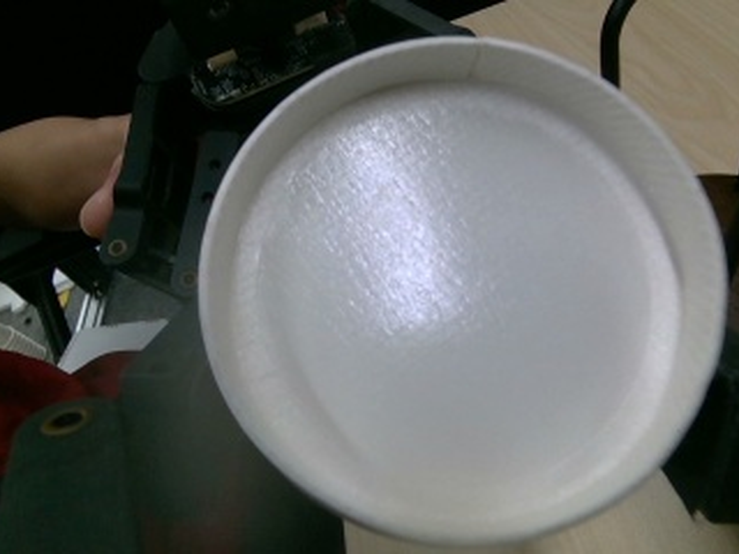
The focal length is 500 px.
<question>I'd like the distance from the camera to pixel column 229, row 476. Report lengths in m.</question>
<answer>0.069 meters.</answer>
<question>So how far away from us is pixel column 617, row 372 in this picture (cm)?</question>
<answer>6.3 centimeters.</answer>
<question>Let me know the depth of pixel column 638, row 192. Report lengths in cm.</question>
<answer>6.9 centimeters.</answer>
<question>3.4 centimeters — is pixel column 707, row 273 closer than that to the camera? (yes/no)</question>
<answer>No.</answer>
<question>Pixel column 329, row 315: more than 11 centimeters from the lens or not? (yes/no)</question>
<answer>No.</answer>
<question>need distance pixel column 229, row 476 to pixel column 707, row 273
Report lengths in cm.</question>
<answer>6.9 centimeters.</answer>
